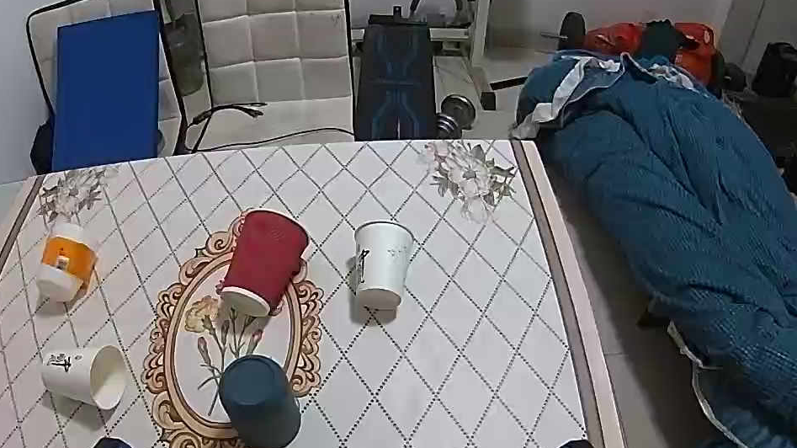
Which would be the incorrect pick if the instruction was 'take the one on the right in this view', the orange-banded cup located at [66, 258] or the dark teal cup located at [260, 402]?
The orange-banded cup.
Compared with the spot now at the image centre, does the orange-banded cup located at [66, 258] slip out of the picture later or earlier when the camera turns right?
Earlier.
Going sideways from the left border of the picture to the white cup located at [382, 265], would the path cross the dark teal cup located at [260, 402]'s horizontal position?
Yes.
